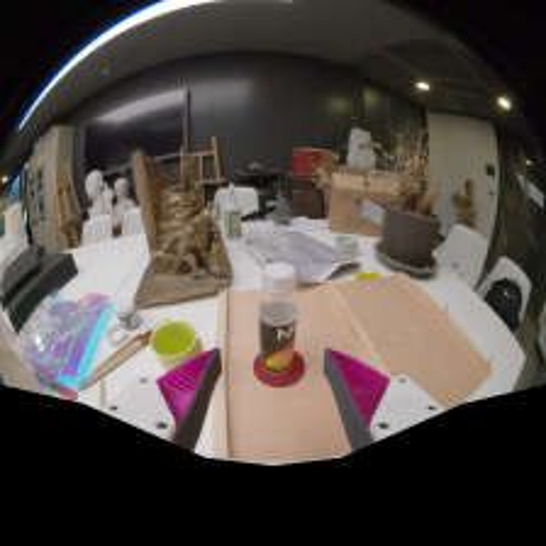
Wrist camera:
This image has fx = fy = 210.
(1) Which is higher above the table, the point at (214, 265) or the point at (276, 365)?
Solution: The point at (214, 265) is higher.
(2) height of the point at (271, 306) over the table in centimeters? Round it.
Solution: It's 15 cm up.
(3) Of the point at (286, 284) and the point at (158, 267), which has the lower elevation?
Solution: It's the point at (158, 267).
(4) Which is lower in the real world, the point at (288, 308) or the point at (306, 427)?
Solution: It's the point at (306, 427).
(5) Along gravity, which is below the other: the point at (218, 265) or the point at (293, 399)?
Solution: The point at (293, 399) is lower.
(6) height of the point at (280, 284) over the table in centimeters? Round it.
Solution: It's 18 cm up.
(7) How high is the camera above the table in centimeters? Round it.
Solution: It's 32 cm up.
